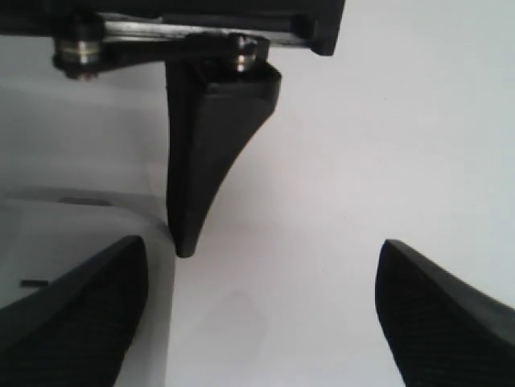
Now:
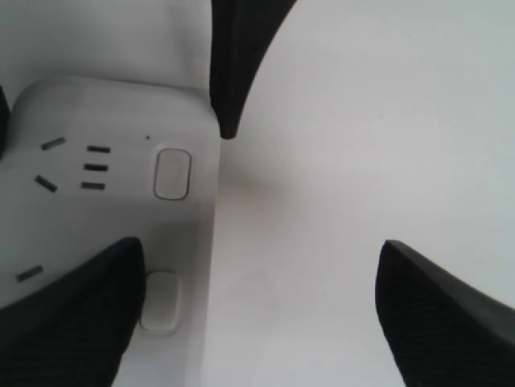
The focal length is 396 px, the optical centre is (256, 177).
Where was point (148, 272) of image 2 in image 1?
on the gripper
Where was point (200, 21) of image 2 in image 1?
[158, 124]
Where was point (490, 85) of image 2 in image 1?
[448, 182]
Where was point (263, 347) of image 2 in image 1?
out of view
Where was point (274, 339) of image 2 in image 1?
out of view
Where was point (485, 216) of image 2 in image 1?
hidden
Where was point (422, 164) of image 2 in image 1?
hidden
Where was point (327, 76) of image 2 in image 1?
[288, 178]
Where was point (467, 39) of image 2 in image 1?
[423, 138]
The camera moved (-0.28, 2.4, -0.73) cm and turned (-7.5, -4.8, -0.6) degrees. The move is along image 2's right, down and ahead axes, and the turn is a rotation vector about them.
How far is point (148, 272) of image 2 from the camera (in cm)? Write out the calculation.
Same point in image 1: it moves with the camera, so can't triangulate
Depth by eye: about 10.5 cm
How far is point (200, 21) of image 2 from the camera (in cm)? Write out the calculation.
Same point in image 1: (158, 124)
Lens distortion: small
With the camera's turn undone = (158, 124) rotated by (7.5, 4.8, 0.6) degrees = (191, 70)
Parallax in y = 70 - 21 = 49 px
Pixels from centre = 70 - 177 = -107 px
Depth = (focal length * move down - pixels from centre * move ahead) / parallax = (396 * 2.4 - (-107) * (-0.73)) / 49 = (950.4 - 78.11) / 49 = 872.29 / 49 = 17.8 cm
